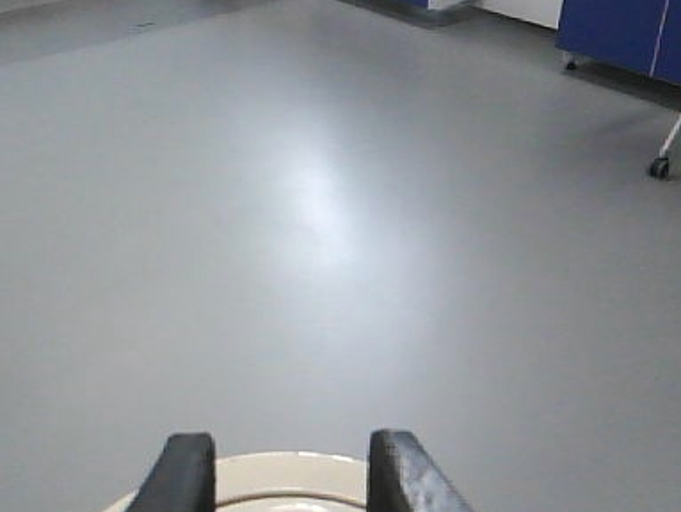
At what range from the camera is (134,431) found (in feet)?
5.224

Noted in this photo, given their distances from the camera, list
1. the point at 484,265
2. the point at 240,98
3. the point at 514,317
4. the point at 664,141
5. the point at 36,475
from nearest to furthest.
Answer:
the point at 36,475 < the point at 514,317 < the point at 484,265 < the point at 664,141 < the point at 240,98

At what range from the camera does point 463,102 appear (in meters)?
3.081

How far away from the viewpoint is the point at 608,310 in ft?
6.468

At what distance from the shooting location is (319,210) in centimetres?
236.6

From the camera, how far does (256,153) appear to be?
268.0cm

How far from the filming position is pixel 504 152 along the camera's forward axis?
2715mm

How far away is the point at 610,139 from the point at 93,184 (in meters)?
1.580

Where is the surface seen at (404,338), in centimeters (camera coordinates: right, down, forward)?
(13.4, 17.5, 186.3)

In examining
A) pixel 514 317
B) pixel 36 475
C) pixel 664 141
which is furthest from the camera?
pixel 664 141

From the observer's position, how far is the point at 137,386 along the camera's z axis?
1703 mm

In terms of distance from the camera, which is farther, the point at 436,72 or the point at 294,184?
the point at 436,72

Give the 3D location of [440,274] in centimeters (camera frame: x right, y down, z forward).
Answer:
(23.3, 4.4, 209.1)

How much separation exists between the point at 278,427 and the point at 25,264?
864mm

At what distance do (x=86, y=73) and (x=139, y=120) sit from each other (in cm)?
54.2

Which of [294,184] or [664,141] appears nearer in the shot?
[294,184]

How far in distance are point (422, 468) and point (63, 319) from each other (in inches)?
74.87

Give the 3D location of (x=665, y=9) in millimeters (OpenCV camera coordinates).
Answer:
(1034, -786, 2927)

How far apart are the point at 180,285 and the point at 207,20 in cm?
219.8

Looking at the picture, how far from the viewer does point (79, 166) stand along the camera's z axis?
8.493 feet

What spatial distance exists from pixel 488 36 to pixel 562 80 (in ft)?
1.882

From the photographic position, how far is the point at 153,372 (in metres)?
1.742
